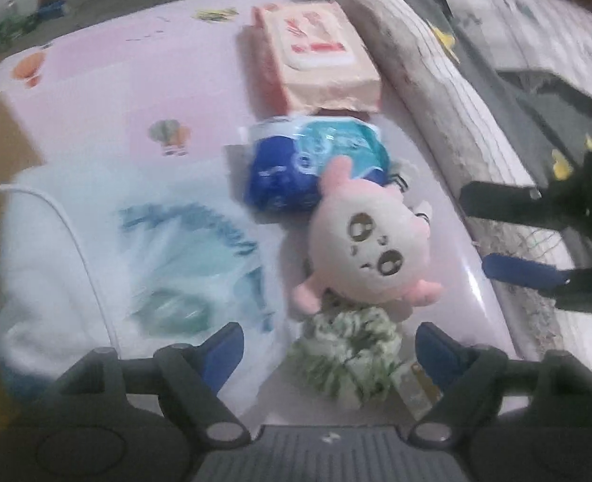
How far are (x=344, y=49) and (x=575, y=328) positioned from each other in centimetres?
37.5

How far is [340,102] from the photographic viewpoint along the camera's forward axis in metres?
0.338

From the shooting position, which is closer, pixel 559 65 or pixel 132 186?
pixel 132 186

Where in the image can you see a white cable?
(69, 226)

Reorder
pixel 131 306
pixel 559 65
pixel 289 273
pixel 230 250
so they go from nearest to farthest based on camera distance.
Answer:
pixel 131 306, pixel 230 250, pixel 289 273, pixel 559 65

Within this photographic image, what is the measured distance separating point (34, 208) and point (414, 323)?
298 millimetres

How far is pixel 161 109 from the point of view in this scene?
0.344 m

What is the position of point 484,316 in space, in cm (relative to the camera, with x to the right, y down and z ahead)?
(17.7, 7.0, 29.4)

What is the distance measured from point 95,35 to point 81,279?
415 millimetres

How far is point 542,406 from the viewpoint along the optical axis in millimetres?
58

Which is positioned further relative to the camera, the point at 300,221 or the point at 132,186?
the point at 300,221

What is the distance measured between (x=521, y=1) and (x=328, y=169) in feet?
1.770

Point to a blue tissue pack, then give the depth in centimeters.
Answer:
[312,165], 28.3 centimeters

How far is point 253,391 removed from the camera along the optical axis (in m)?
0.252

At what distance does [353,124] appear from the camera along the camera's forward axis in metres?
0.306

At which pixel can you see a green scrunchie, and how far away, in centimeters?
(350,354), 24.2 centimeters

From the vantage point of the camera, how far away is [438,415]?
64 mm

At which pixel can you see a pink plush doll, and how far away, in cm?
[369, 250], 23.5 cm

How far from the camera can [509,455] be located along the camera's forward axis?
46 millimetres

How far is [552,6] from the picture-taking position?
0.468 meters

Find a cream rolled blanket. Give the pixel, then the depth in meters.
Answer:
(426, 80), 0.321 meters

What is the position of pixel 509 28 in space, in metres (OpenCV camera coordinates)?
(0.308, -0.324, 0.389)

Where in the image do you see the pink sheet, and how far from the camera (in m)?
(114, 89), 0.348 m
